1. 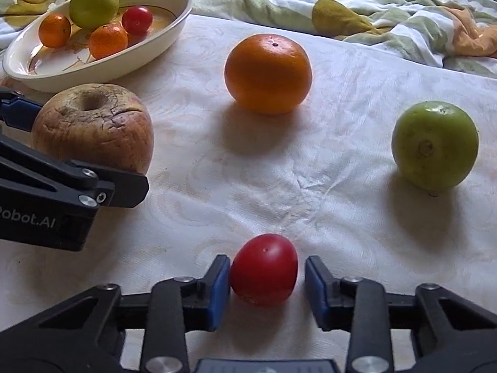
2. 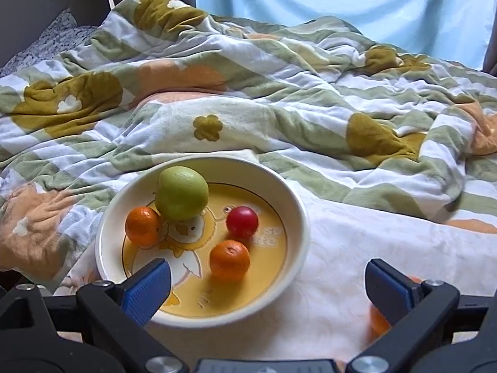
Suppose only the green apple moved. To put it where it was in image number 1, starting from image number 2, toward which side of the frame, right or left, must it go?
Right.
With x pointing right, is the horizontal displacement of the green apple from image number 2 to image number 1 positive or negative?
Positive.
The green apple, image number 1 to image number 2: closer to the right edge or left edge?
Left edge.
